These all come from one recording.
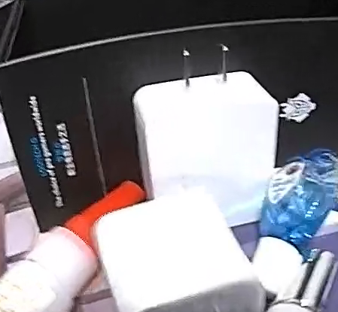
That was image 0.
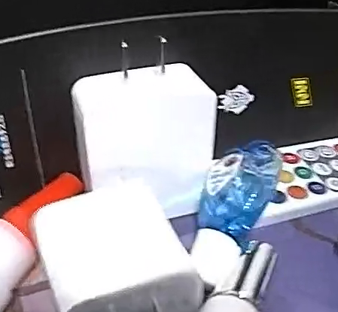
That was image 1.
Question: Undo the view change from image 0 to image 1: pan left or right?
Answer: left

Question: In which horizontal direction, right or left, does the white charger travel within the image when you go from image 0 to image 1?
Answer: left

